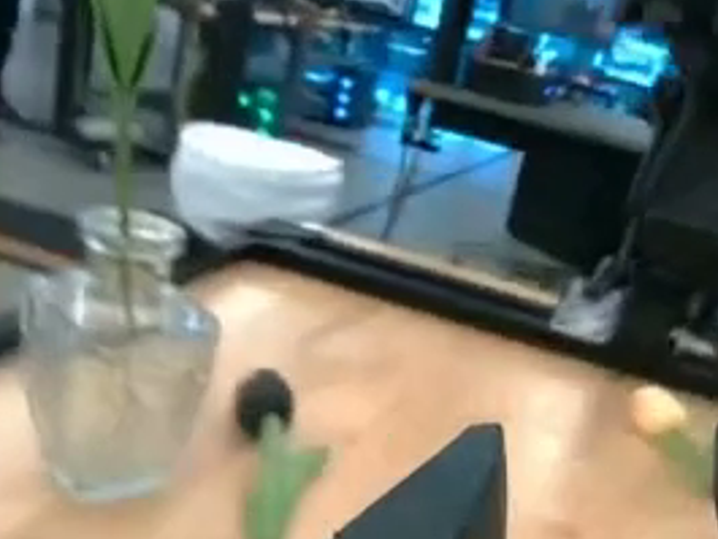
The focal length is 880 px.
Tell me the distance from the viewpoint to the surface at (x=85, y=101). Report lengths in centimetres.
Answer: 451.4 centimetres
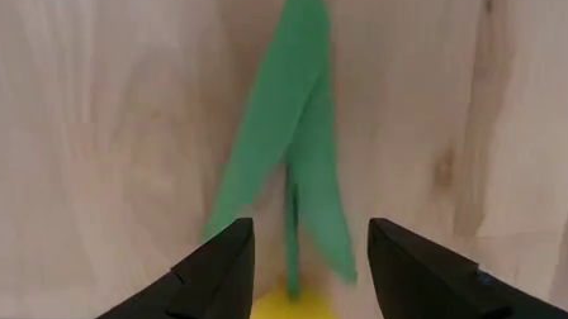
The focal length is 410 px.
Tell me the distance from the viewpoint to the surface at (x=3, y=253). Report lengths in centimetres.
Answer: 14.8 centimetres
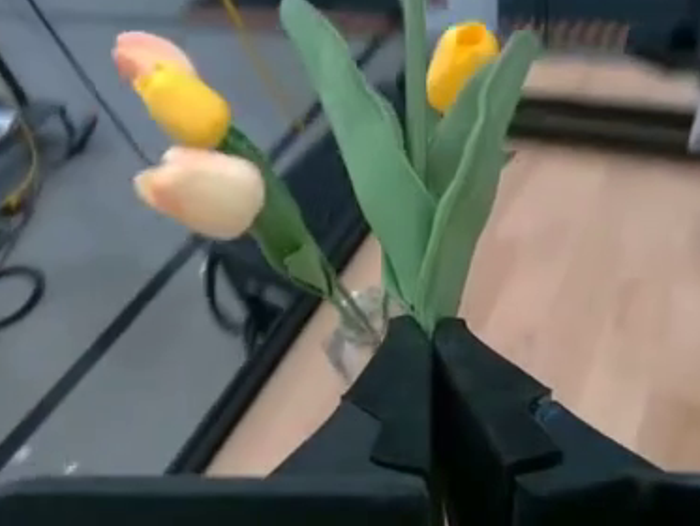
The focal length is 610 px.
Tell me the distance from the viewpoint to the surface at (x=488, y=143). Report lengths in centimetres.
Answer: 12.1 centimetres
